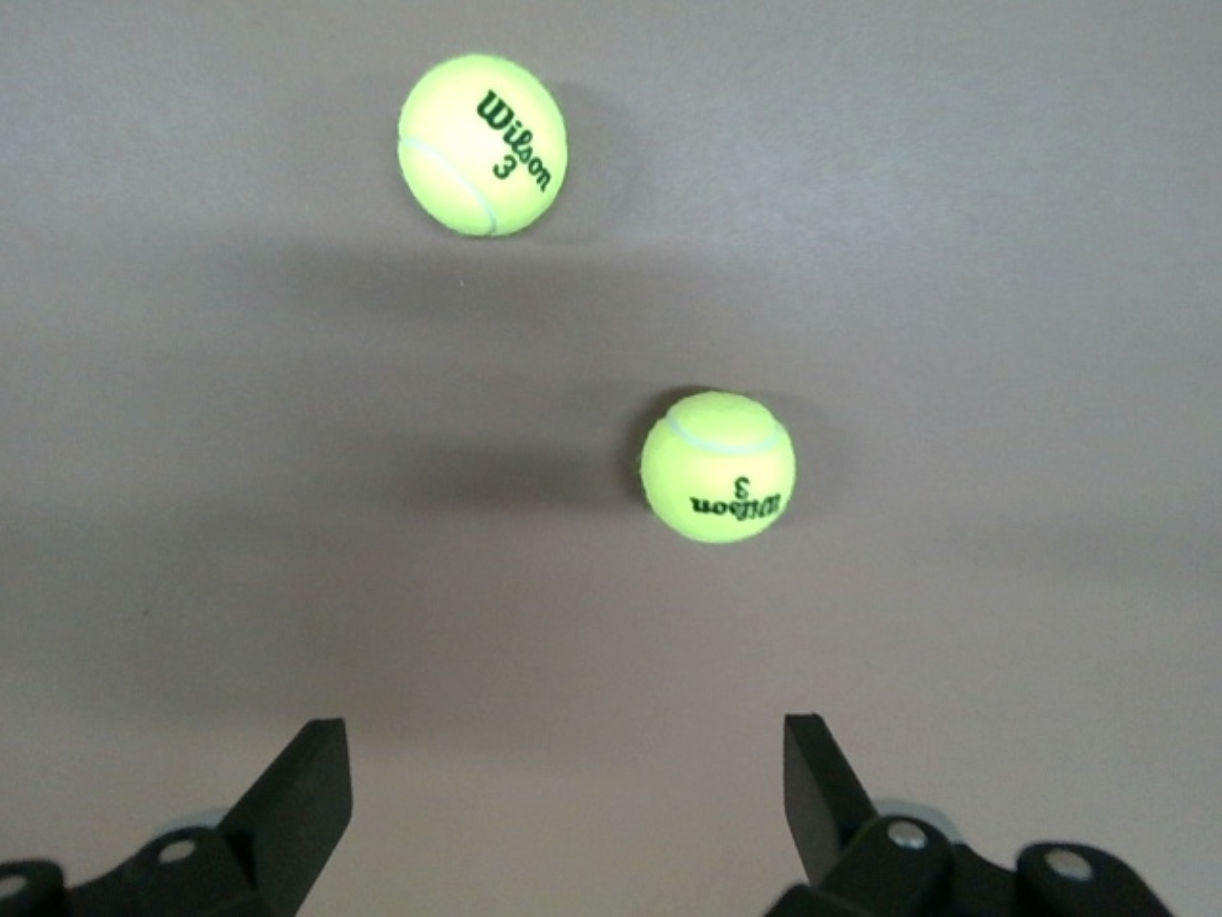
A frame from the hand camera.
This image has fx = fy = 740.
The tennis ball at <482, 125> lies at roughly 271 millimetres from the camera.
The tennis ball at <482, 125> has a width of 64 millimetres.
